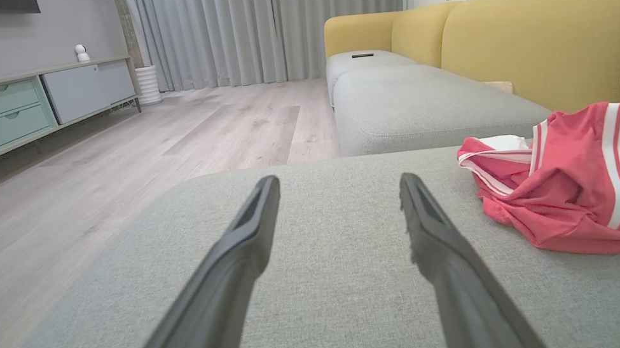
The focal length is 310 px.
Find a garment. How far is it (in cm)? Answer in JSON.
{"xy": [567, 182], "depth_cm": 26.9}
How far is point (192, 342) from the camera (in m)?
0.06
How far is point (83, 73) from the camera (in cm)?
211.1
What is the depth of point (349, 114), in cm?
101.3
